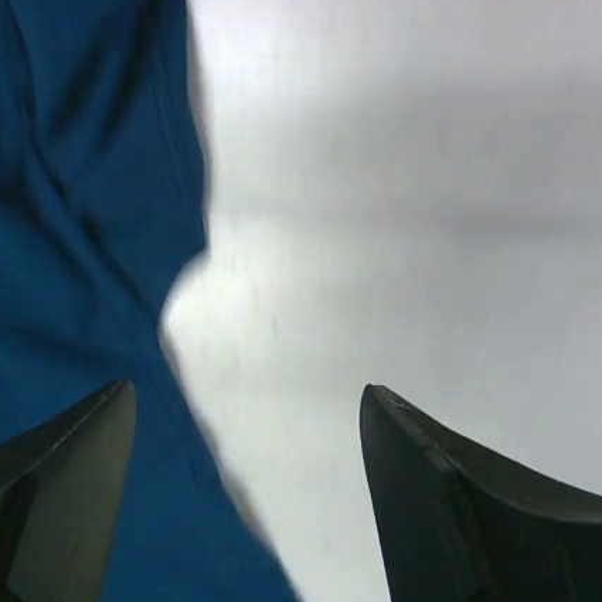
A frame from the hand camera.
<question>In the left-right direction, how far is the blue cloth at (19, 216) from the fingers (mm)? Leave out the unit. Positive means left.</question>
<answer>+105</answer>
<question>How far in the gripper's pointing direction does the blue cloth lie beyond the fingertips (mm)? Leave out the unit.</question>
<answer>118</answer>
